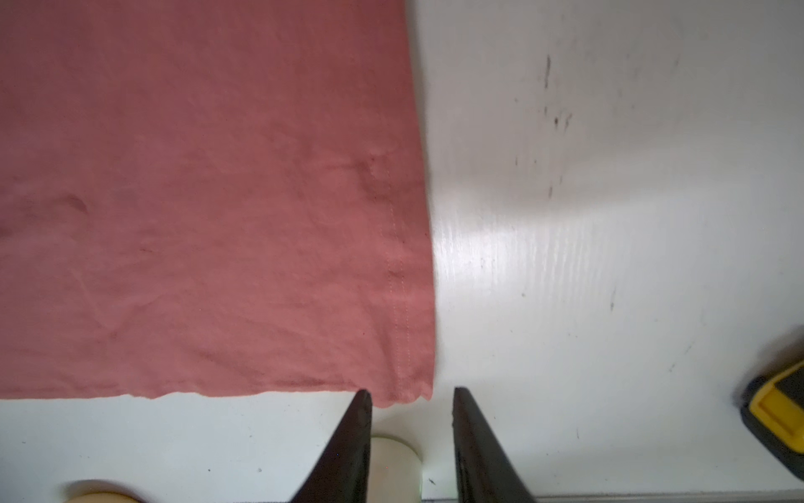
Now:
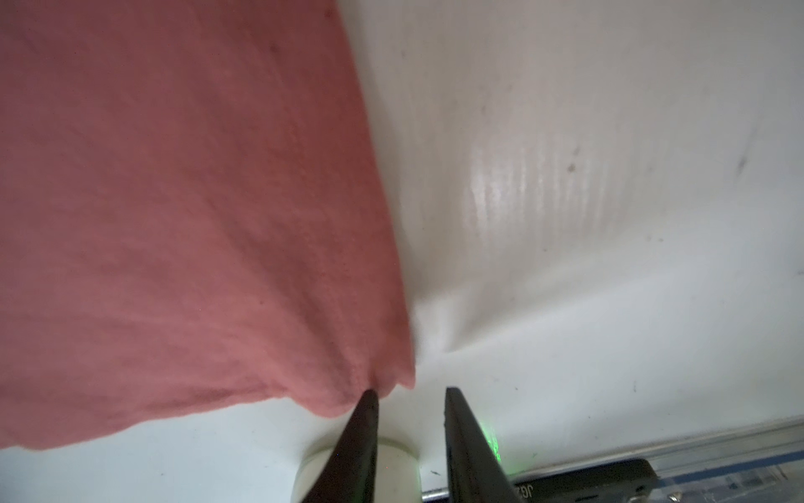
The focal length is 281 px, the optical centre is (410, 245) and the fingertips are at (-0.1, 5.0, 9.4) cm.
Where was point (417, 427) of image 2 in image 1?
[425, 434]
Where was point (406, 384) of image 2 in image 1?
[426, 396]
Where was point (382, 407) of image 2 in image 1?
[402, 412]
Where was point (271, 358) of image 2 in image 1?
[355, 364]
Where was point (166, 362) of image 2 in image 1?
[299, 357]
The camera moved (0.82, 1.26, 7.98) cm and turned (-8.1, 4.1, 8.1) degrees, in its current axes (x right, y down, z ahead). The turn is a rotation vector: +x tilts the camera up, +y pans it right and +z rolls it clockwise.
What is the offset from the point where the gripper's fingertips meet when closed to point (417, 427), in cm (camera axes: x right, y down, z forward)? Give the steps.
In image 1: (425, 434)
Lens distortion: small, but non-square pixels can throw off triangulation
Depth by eye ~ 13.1 cm
Right of the camera ~ 0.3 cm
Down from the camera ~ 8.0 cm
Offset = (right, down, depth) - fingertips = (0.3, 8.0, 13.1) - (-0.1, 5.0, 9.4) = (0.4, 3.0, 3.7) cm
Between the fingers? no
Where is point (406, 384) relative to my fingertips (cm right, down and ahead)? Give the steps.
In image 1: (426, 396)
Lens distortion: small, but non-square pixels can throw off triangulation
Depth by eye ~ 11.0 cm
Right of the camera ~ -0.2 cm
Down from the camera ~ 5.1 cm
Offset = (right, down, depth) - fingertips = (-0.2, 5.1, 11.0) - (-0.1, 5.0, 9.4) = (-0.1, 0.1, 1.6) cm
Between the fingers? maybe
